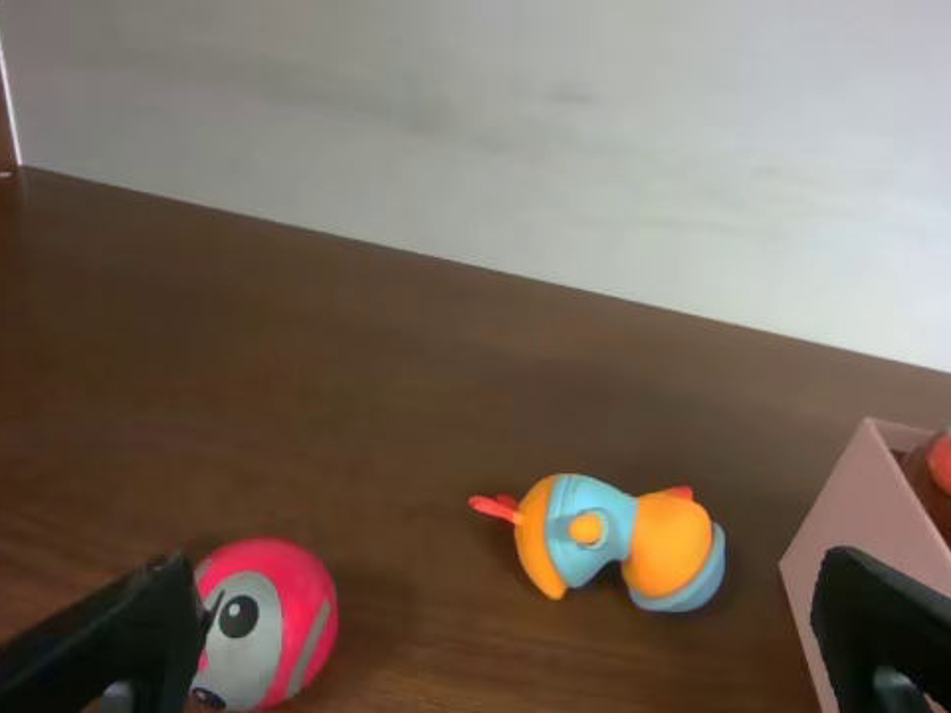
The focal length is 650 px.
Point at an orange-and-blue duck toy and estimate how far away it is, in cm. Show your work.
Position in the image: (585, 525)
Edges: (516, 531), (723, 555)
Span in pixels = sqrt((723 - 516)^2 + (555 - 531)^2) = 208 px
Real span ≈ 9.6 cm
Depth = focal length * real span / span in pixels = 650 * 9.6 / 208 = 30.0 cm
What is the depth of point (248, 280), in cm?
52.2
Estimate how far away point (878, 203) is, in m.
0.551
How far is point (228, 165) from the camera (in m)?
0.610
